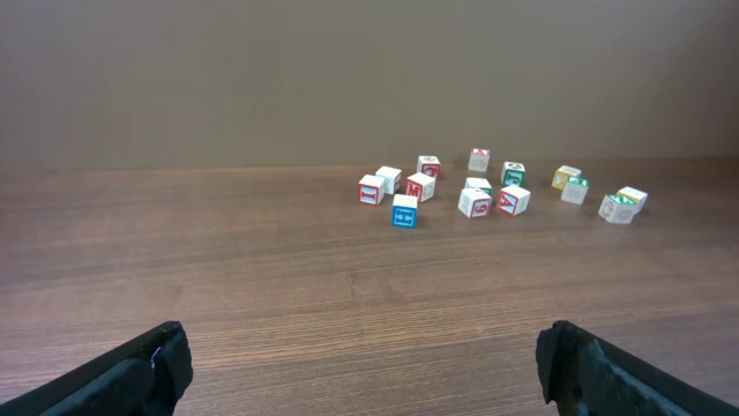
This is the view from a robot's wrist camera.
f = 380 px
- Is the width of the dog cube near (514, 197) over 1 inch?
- Yes.
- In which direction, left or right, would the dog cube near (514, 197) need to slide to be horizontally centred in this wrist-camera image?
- Left.
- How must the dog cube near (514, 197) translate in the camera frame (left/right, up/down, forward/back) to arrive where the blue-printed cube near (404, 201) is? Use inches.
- 6.0 inches to the left, then 0.3 inches down, then 1.5 inches back.
